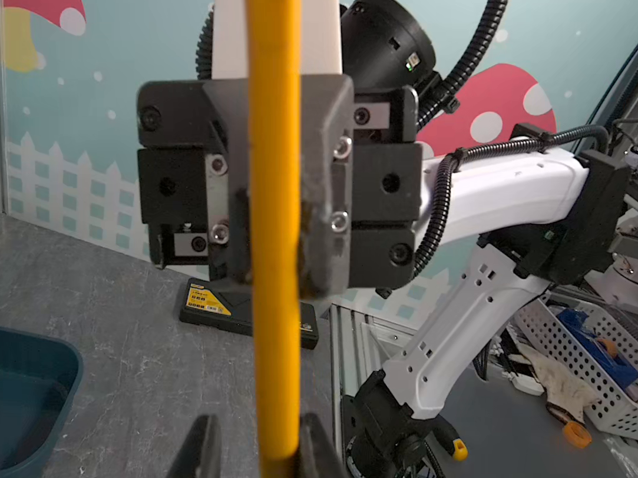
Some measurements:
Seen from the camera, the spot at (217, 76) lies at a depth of 0.143 m.
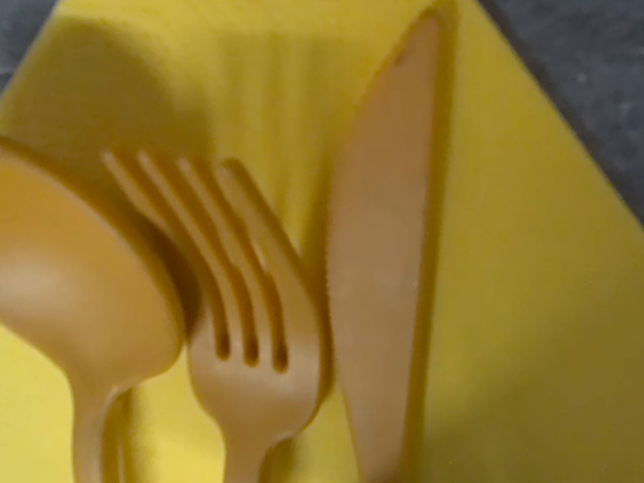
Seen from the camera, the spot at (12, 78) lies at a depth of 0.093 m.
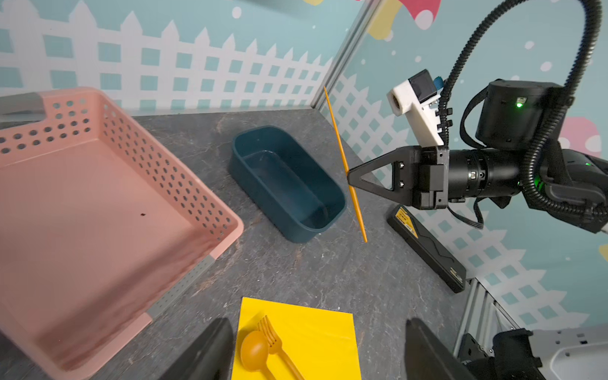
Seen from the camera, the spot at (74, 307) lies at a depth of 0.284 m.
